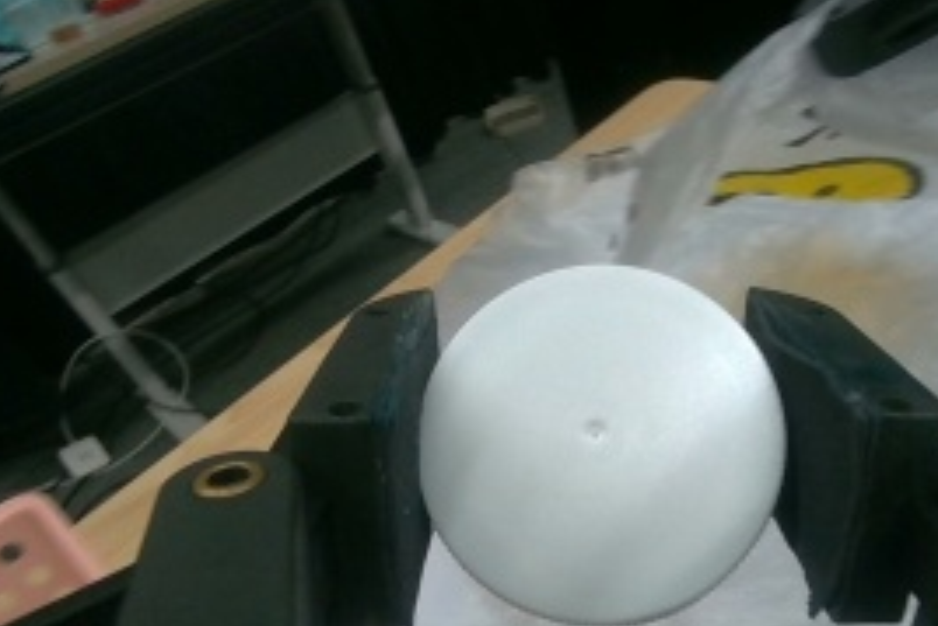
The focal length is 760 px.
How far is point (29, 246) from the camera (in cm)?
134.1
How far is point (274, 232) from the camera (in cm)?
198.2
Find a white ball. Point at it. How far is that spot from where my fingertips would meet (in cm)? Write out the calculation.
Where the fingertips would meet: at (584, 371), depth ≈ 10.8 cm
White ball: at (603, 442), depth ≈ 8.6 cm
Ahead = object depth − fingertip depth = 8.6 − 10.8 = -2.2 cm
Right of the fingertips ≈ 0.1 cm
Down from the fingertips ≈ 0.9 cm
Distance = √(ahead² + right² + down²) = √((-2.2)² + 0.1² + 0.9²) = 2.4 cm
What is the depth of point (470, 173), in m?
2.080
